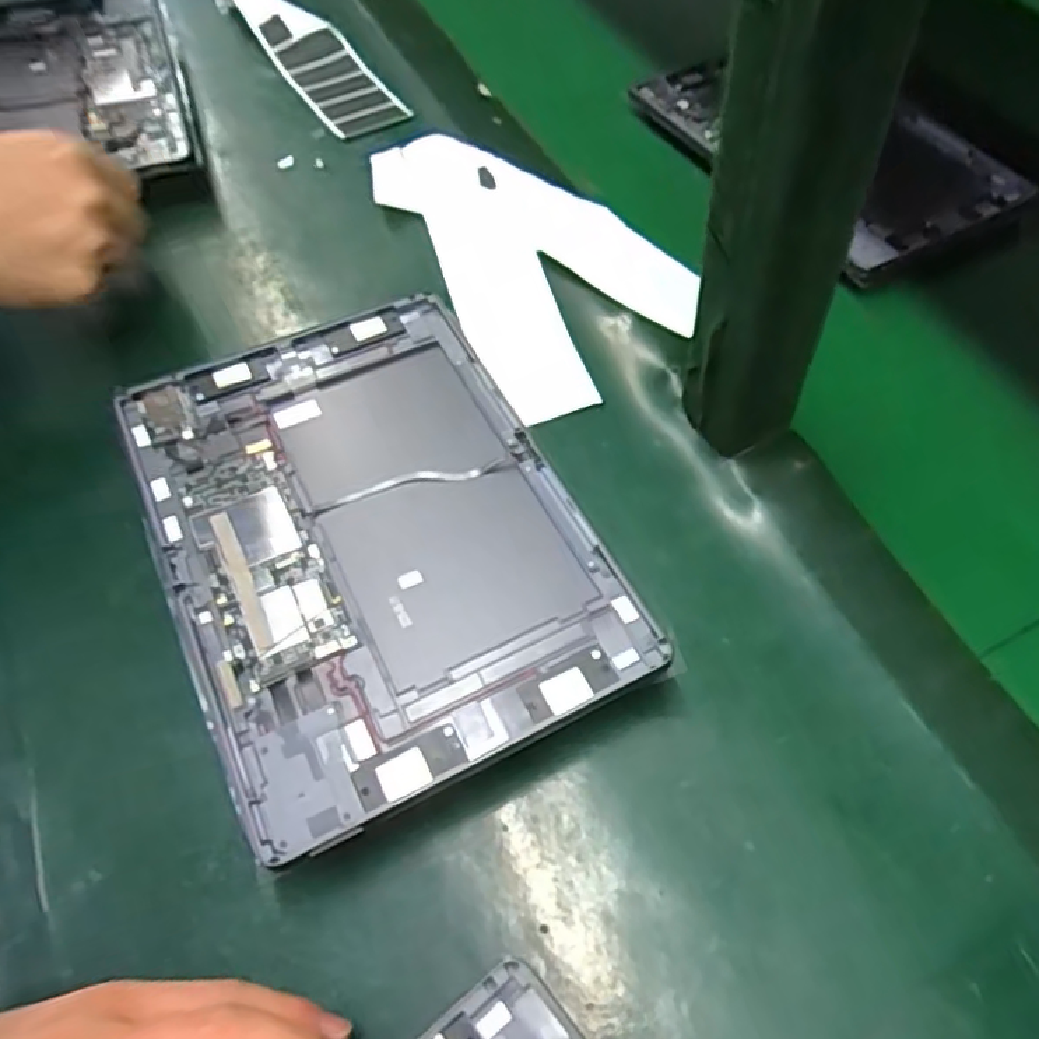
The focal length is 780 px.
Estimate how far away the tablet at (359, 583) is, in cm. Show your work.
Edge pixels: (261, 346), (472, 773)
Actual size ≈ 21.2 cm
Size in pixels = sqrt((472 - 261)^2 + (773 - 346)^2) = 476 px
Depth = focal length * actual size / size in pixels = 780 * 21.2 / 476 = 34.7 cm
